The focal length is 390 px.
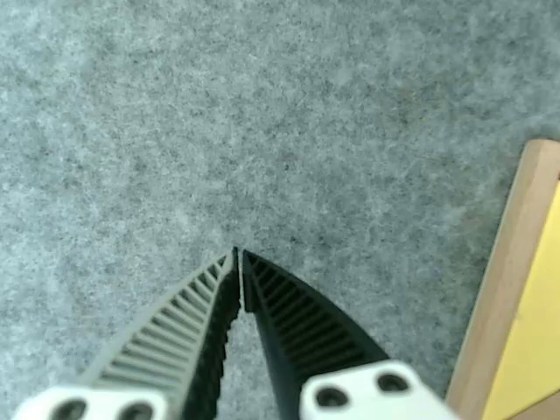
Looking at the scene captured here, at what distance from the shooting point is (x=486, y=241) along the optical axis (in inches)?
5.92

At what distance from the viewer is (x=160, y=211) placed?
0.148 metres

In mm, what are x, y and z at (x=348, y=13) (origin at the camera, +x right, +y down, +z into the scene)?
(26, -72, 144)

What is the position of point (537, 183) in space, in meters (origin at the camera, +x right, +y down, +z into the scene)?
(0.092, -0.010, 0.140)

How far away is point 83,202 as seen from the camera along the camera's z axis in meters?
0.147

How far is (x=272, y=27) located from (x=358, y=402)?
125mm

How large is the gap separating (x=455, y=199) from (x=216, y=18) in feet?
0.363

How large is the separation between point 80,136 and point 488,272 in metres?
0.157

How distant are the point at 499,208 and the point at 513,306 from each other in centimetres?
3.6

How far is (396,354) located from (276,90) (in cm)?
11.0

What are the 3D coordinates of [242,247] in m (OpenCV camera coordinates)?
(-0.013, 0.014, 0.149)

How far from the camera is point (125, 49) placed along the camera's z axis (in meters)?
0.143

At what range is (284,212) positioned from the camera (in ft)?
0.486

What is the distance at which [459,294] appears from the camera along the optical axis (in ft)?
0.499

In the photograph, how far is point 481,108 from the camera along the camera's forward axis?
0.483ft

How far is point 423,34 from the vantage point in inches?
5.73

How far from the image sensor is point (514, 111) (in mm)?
148
